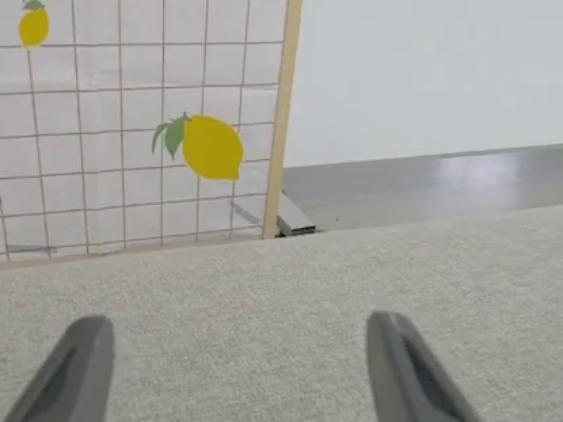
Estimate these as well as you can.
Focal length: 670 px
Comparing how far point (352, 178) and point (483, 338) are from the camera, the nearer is point (483, 338).
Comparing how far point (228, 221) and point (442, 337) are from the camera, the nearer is point (442, 337).
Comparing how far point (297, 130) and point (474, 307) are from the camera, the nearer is point (474, 307).
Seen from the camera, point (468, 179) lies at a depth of 133.7 cm.
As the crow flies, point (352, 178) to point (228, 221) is 36.1 cm.
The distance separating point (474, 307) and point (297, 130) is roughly 82.6 cm.
